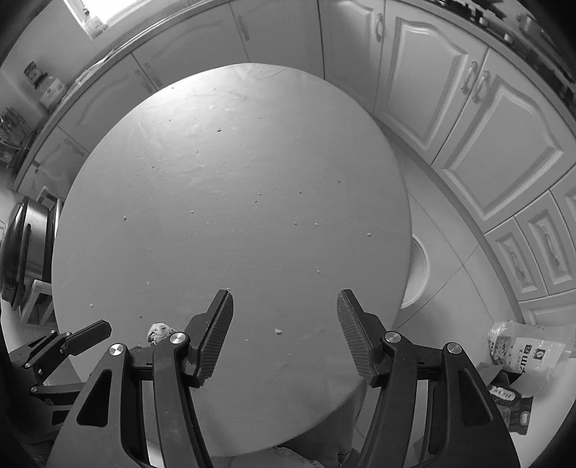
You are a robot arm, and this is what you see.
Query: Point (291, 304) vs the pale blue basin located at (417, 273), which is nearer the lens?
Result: Looks like point (291, 304).
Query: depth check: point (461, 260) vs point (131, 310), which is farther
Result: It would be point (461, 260).
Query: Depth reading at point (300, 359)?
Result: Looks like 140 millimetres.
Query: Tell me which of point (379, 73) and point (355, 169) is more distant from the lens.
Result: Point (379, 73) is deeper.
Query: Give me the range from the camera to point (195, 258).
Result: It's about 178 millimetres away.
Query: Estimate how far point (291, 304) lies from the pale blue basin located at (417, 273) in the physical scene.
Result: Close to 584 millimetres.
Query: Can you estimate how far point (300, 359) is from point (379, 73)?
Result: It's about 1027 millimetres.
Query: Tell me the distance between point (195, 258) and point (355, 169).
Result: Roughly 158 millimetres.
